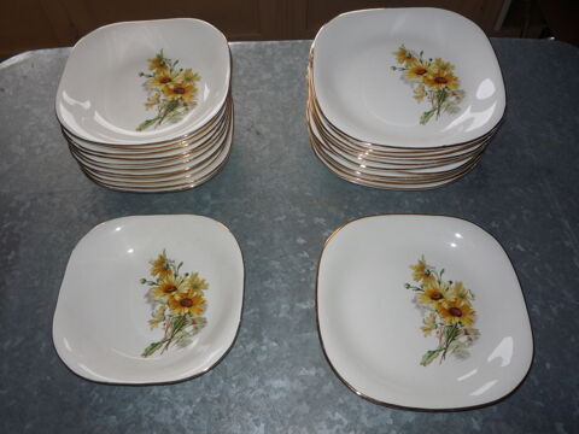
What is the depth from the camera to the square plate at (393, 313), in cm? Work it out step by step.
Opposite edges: (316, 319), (530, 319)
Actual span across the view ≈ 25.2 cm
Apparent span = 530 - 316 = 214 px
Focal length ≈ 500 px
Distance from the camera = focal length · actual span / apparent span = 500 · 25.2 / 214 = 58.9 cm
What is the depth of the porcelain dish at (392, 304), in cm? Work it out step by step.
Opposite edges: (315, 312), (528, 312)
Actual span across the view ≈ 25.0 cm
Apparent span = 528 - 315 = 213 px
Distance from the camera = focal length · actual span / apparent span = 500 · 25.0 / 213 = 58.7 cm
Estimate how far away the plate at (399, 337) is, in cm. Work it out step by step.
Opposite edges: (316, 312), (528, 312)
Actual span across the view ≈ 25.0 cm
Apparent span = 528 - 316 = 212 px
Distance from the camera = focal length · actual span / apparent span = 500 · 25.0 / 212 = 59.0 cm
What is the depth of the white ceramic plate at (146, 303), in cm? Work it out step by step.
Opposite edges: (56, 301), (243, 301)
Actual span across the view ≈ 22.1 cm
Apparent span = 243 - 56 = 187 px
Distance from the camera = focal length · actual span / apparent span = 500 · 22.1 / 187 = 59.1 cm
